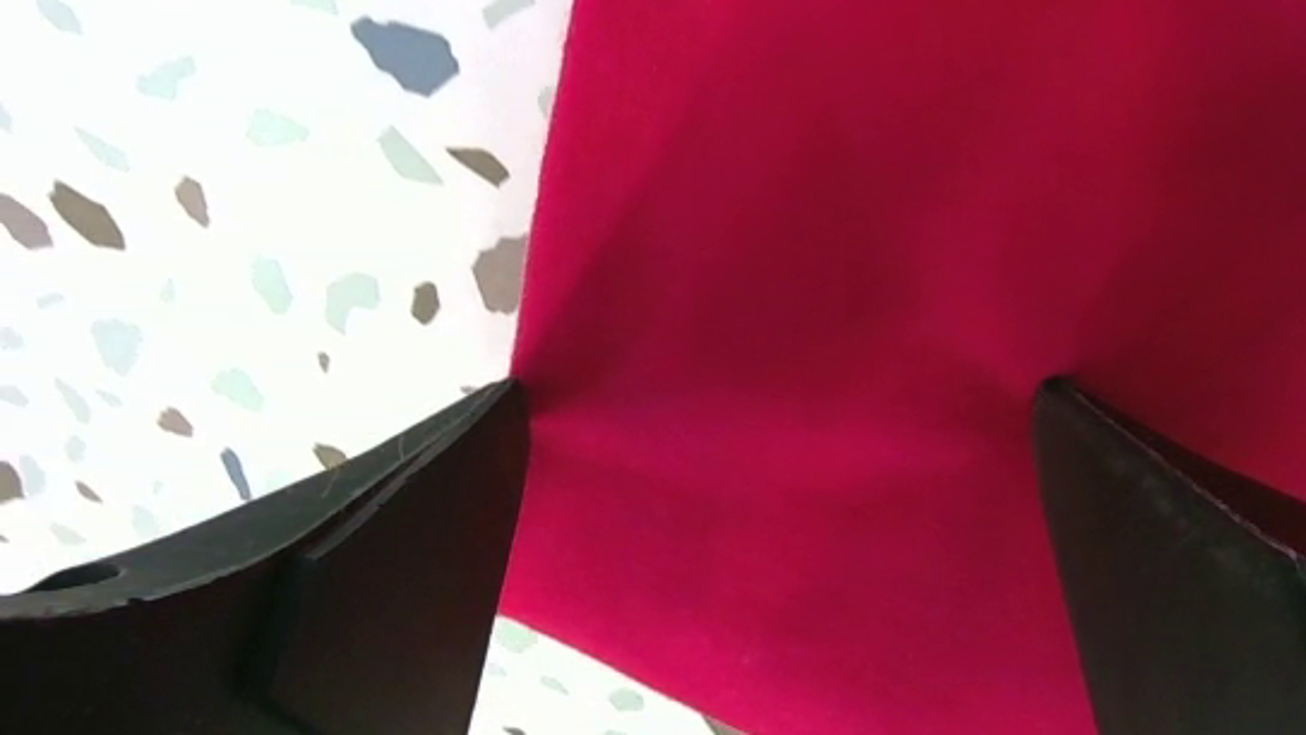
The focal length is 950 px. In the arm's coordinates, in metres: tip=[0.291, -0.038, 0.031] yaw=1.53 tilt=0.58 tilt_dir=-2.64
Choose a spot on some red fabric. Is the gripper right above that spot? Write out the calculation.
Red fabric: pixel (1021, 44)
Where the gripper would land: (780, 405)
Offset right in the image ≈ 0.032 m
Offset up in the image ≈ 0.056 m
Image right, in the arm's axes = (cos(yaw), sin(yaw)) = (cos(1.53), sin(1.53)) = (0.041, 0.999)
Image up, in the arm's axes = (-sin(yaw), cos(yaw)) = (-0.999, 0.041)
Move = offset right · image right + offset up · image up = 0.032 · (0.041, 0.999) + 0.056 · (-0.999, 0.041) = (-0.055, 0.034) m
Target = tip + move = (0.291, -0.038) + (-0.055, 0.034) = (0.236, -0.004) m
Length of the move = √((-0.055)² + 0.034²) = 0.065 m
Lined up (within 0.02 m)? 0.065 ≥ 0.02, so no
